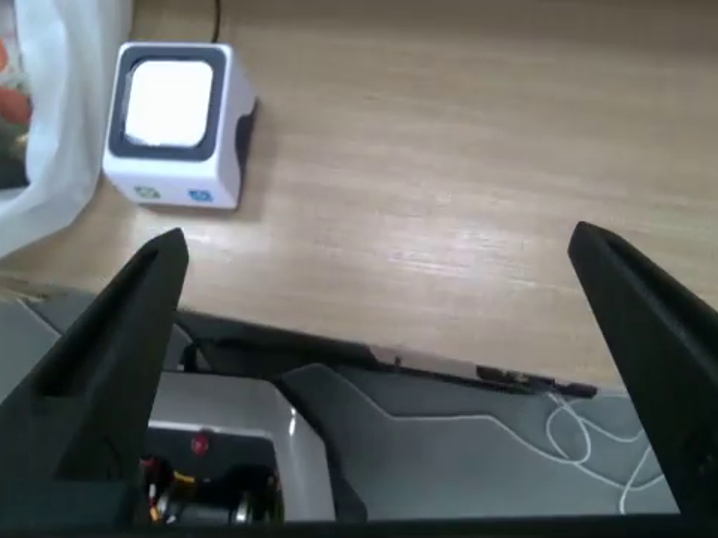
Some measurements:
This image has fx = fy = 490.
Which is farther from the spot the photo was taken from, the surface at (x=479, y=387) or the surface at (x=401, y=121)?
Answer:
The farther one is the surface at (x=479, y=387).
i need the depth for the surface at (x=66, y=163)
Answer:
372 mm.
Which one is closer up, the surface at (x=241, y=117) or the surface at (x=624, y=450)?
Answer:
The surface at (x=241, y=117), it seems.
